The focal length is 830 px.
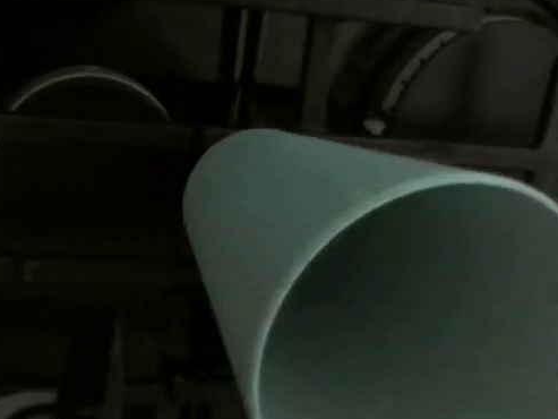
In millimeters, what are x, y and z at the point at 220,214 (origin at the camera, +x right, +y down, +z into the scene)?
(-18, 2, 244)

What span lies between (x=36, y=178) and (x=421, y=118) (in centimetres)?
16.7

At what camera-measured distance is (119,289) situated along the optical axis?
0.337 meters

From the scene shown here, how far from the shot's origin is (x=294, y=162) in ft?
0.765

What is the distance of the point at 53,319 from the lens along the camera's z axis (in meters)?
0.338

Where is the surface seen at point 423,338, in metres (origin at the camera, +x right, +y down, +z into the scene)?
(0.043, 0.039, 0.257)

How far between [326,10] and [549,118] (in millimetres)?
110

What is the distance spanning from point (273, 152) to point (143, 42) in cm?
10.9

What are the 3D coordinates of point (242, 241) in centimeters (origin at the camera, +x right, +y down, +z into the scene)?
(-1.0, 0.8, 21.3)

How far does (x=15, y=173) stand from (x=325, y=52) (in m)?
0.127

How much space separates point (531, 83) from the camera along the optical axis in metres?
0.381

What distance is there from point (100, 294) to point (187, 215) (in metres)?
0.067

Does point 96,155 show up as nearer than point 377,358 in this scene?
No

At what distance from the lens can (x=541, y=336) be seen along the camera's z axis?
0.219 metres

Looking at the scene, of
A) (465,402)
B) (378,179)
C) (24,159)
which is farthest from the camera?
(24,159)

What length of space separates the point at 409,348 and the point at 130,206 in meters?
0.134

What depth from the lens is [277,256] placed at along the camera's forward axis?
0.185 m

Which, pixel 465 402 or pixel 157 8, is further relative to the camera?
pixel 157 8

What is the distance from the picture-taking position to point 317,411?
239mm

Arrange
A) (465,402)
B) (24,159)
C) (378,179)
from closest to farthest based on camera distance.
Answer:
(378,179)
(465,402)
(24,159)

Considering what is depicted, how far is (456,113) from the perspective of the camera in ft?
1.234

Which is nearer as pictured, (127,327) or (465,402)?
(465,402)

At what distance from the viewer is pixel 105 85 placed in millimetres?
324
